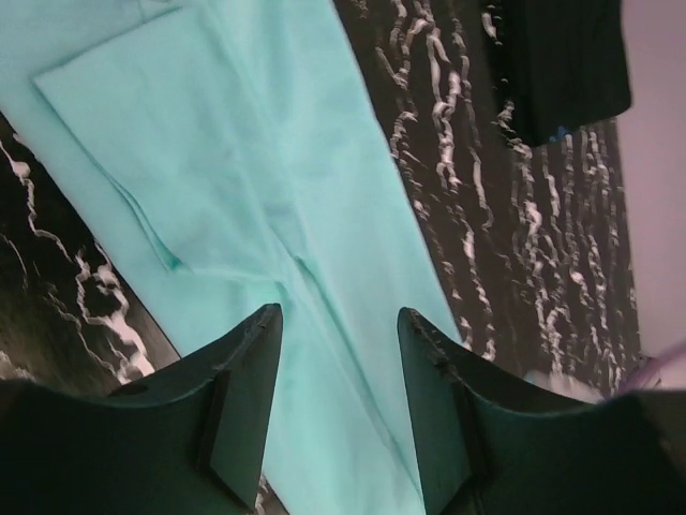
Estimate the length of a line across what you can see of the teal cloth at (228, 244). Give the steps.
True span ≈ 21.8 cm
Endpoints: (145, 305), (382, 134)
Apparent span = √((382 − 145)² + (305 − 134)²) = 292 px
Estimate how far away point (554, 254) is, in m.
0.533
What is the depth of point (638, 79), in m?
0.611
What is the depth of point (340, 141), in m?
0.320
